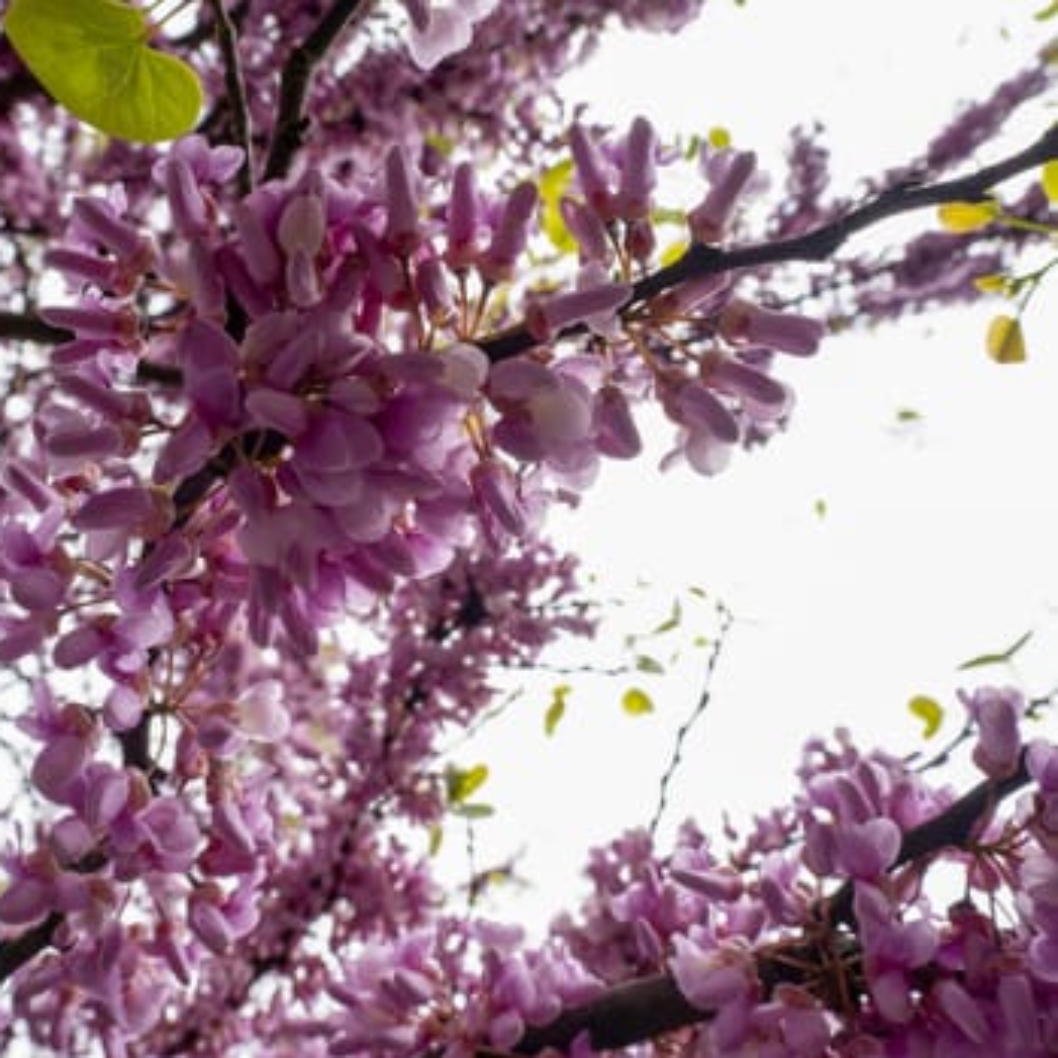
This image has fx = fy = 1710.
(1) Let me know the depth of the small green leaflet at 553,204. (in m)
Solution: 0.355 meters.
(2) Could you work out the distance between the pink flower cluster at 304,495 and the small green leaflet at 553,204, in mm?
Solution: 176 millimeters.
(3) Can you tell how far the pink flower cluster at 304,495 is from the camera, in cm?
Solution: 19.7 centimeters.
